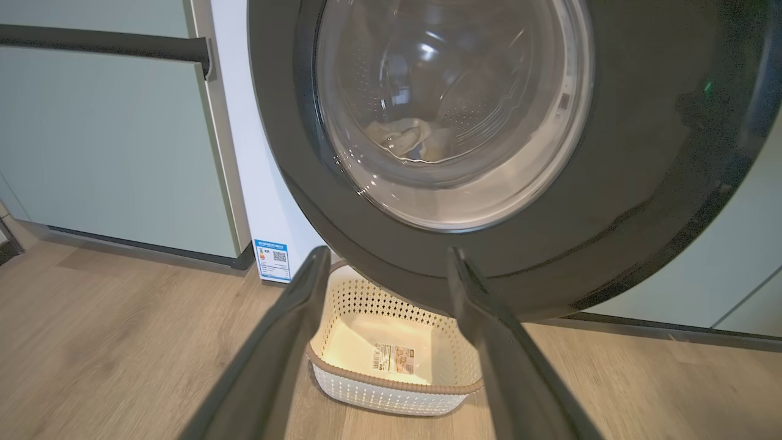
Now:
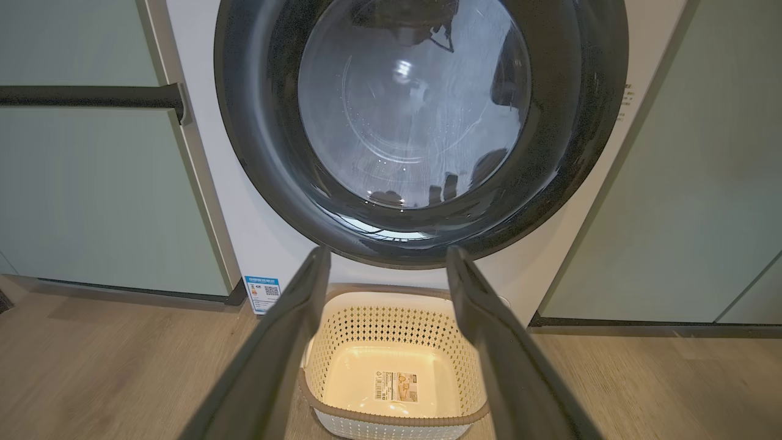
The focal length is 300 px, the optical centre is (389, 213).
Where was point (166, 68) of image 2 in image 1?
[197, 21]
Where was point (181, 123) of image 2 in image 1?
[206, 79]
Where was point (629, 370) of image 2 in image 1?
[622, 366]
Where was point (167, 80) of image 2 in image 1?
[197, 34]
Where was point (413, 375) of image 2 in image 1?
[410, 350]
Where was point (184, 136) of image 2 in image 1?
[207, 92]
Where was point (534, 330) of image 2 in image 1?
[533, 321]
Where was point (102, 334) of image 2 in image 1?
[110, 286]
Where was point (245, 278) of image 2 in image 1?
[255, 242]
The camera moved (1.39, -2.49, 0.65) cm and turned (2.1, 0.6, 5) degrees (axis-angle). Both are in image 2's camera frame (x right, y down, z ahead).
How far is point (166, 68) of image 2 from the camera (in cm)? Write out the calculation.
In image 1: (197, 21)
Lens distortion: too large to triangulate
Depth: about 37.6 cm
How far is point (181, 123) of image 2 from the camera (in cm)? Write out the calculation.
In image 1: (206, 79)
Lens distortion: small
Without the rotation = (206, 79) rotated by (-2.1, -0.6, -5) degrees = (194, 107)
Shift in y = 107 - 123 = -16 px
Pixels from centre = 107 - 213 = -106 px
Depth = (focal length * move down - pixels from centre * move ahead) / shift = (300 * (-2.49) - (-106) * 0.65) / (-16) = (-747 - (-68.9)) / (-16) = -678.1 / (-16) = 42.4 cm
